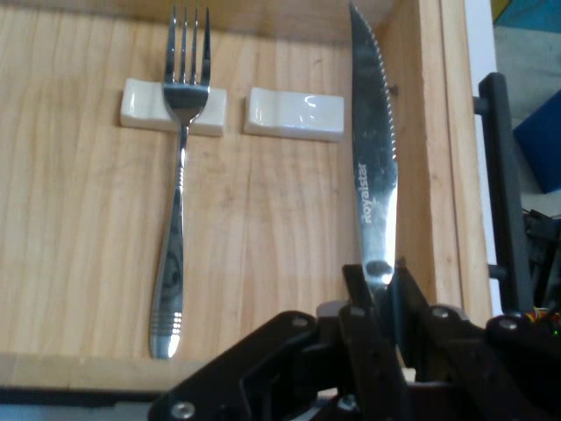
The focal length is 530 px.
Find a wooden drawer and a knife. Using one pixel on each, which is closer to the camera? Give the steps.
Wooden drawer: at (272, 239), depth ~ 38.6 cm
Knife: at (374, 164), depth ~ 18.2 cm
Compare the depths: 18.2 < 38.6
Closer: knife
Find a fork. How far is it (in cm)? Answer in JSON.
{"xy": [186, 96], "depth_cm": 38.5}
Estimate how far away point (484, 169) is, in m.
0.387
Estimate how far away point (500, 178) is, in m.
0.375
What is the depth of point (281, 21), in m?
0.423
